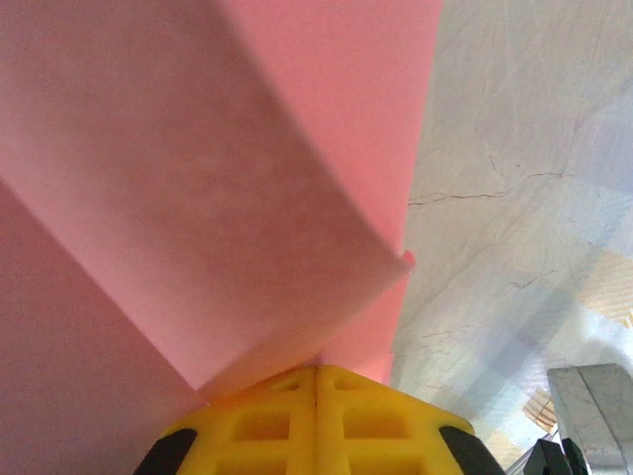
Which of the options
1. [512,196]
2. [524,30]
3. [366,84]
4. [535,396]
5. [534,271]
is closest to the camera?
[366,84]

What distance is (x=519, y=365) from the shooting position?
0.230m

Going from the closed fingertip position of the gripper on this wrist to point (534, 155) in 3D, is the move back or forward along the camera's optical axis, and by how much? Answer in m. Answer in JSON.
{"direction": "forward", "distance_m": 0.023}

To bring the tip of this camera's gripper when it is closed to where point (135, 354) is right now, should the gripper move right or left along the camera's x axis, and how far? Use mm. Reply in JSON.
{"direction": "left", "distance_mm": 28}

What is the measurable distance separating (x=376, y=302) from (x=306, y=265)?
0.096 feet

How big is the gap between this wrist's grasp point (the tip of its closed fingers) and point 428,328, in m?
0.048

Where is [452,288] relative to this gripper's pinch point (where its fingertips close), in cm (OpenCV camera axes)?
(4.4, -2.0, 2.9)

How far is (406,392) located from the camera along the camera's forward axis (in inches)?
5.39

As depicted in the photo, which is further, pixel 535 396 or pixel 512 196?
pixel 535 396

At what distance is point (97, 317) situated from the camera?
5.4 cm

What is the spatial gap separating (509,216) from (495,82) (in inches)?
2.05

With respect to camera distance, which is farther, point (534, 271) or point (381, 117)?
point (534, 271)

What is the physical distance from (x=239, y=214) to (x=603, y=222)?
0.217 metres

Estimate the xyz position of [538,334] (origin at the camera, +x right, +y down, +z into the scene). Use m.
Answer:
(0.132, 0.056, 0.224)

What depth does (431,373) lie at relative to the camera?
0.144m

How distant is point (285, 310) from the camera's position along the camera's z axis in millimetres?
77

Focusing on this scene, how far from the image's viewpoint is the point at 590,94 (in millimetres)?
121

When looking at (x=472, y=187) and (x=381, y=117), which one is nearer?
(x=381, y=117)

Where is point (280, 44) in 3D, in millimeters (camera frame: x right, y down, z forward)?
(-4, -26, 52)

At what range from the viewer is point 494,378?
0.205 m

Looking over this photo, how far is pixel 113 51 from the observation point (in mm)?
41

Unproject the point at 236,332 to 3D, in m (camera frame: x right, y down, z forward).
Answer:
(-0.014, 0.017, 0.071)

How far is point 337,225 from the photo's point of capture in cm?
7.5

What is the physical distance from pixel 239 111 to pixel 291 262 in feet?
0.098

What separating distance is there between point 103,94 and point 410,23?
0.162 feet

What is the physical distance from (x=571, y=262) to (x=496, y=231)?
0.351 feet

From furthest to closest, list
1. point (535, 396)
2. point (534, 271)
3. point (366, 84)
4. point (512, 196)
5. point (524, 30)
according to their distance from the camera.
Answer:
point (535, 396)
point (534, 271)
point (512, 196)
point (524, 30)
point (366, 84)
